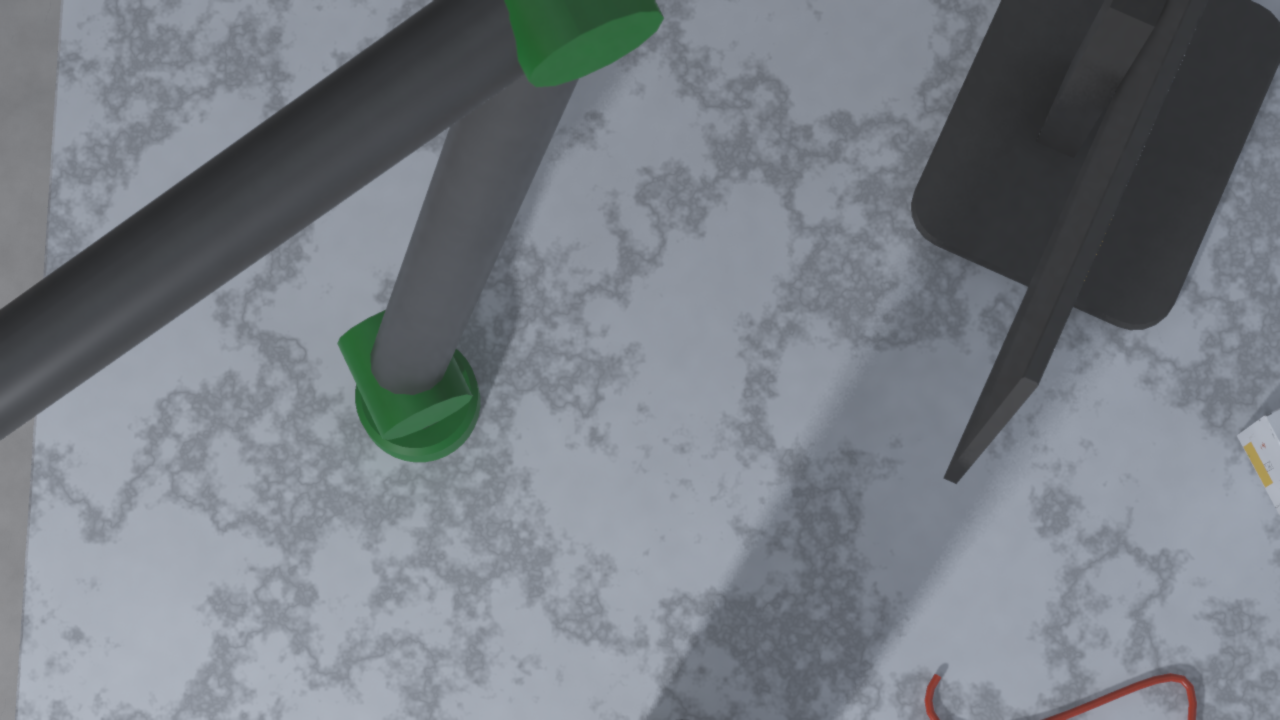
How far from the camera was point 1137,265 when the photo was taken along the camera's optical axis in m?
1.692

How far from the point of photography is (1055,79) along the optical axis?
171.2 cm

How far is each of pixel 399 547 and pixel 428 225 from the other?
1.371 ft

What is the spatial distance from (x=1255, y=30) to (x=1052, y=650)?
399mm

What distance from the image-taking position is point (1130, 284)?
1.690m

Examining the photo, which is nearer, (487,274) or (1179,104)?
(487,274)

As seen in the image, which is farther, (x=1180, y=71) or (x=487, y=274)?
(x=1180, y=71)

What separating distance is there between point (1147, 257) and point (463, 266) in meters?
0.541

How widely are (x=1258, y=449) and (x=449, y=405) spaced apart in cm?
47.7

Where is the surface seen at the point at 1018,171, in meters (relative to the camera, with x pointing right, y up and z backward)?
(0.229, 0.114, -1.702)

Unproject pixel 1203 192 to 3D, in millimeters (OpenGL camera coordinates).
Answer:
(340, 101, -1700)

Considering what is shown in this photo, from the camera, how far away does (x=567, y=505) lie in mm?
1675

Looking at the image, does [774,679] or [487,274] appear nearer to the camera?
[487,274]

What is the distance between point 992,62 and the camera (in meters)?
1.714

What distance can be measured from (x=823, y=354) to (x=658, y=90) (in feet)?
0.628

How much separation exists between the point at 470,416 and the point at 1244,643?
1.559 ft

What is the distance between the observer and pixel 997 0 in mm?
1731

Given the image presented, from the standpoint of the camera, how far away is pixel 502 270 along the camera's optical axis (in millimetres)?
1701

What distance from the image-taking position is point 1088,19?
5.640ft

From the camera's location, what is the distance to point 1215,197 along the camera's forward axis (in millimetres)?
1699

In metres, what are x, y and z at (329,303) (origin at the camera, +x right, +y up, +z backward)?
(-0.187, 0.034, -1.697)
